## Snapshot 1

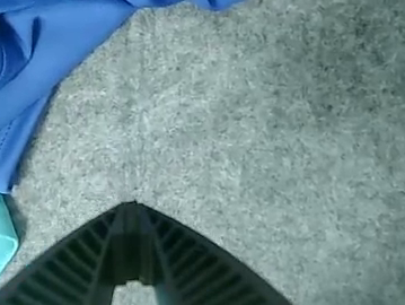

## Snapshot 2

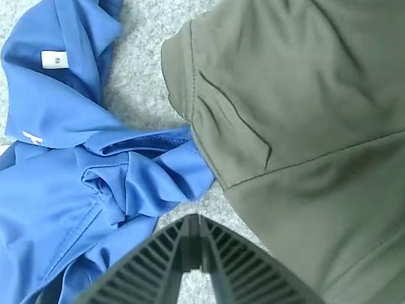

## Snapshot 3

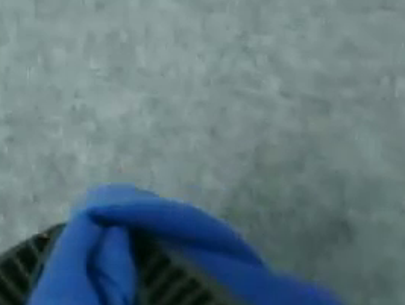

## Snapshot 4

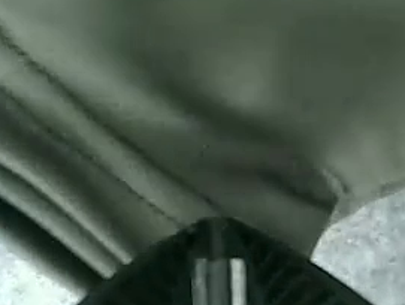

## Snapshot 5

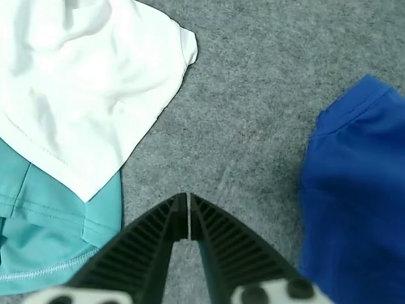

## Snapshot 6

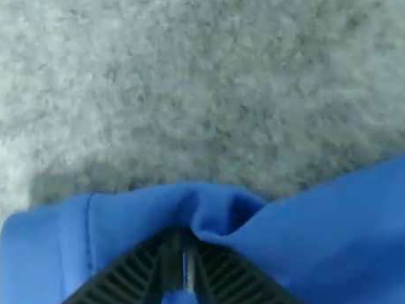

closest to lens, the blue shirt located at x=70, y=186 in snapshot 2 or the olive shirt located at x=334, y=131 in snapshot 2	the olive shirt
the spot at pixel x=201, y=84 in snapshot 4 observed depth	5.6 inches
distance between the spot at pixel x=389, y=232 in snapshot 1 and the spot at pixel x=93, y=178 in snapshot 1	5.2 inches
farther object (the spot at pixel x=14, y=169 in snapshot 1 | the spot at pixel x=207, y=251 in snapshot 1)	the spot at pixel x=14, y=169 in snapshot 1
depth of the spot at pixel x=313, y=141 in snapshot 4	5.8 inches
